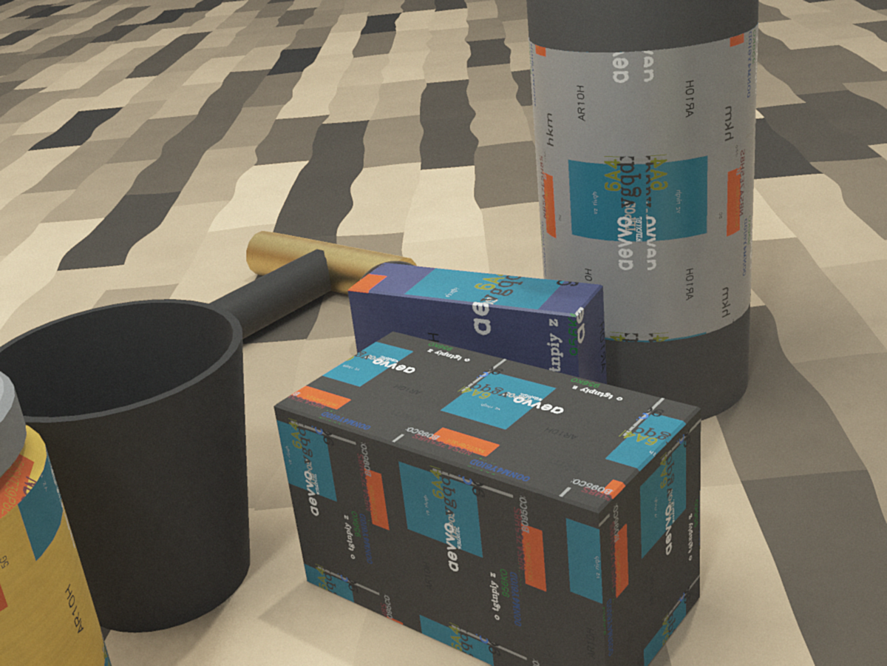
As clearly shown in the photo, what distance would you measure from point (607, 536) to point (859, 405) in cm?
20.9

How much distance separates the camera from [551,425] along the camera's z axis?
1.026 feet

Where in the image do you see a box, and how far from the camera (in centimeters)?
(497,503), 29.5 centimeters

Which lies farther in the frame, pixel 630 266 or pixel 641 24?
pixel 630 266

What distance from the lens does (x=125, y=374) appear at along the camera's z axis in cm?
39.0

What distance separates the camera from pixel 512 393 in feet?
1.091

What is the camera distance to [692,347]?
428mm

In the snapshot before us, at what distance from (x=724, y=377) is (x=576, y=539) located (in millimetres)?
183

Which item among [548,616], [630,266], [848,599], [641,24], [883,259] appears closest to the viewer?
[548,616]

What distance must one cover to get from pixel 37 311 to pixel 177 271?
0.284 feet

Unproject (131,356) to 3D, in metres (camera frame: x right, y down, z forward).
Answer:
(-0.114, 0.009, 0.388)

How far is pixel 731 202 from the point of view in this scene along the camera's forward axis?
1.347 ft

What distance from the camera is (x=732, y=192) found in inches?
16.11

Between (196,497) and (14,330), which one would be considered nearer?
(196,497)

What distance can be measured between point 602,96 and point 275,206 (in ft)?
1.366

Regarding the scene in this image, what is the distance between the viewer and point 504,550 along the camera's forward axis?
0.988 ft

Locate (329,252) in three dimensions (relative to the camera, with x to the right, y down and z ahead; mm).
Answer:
(-64, -45, 597)

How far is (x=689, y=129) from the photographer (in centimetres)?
38.9
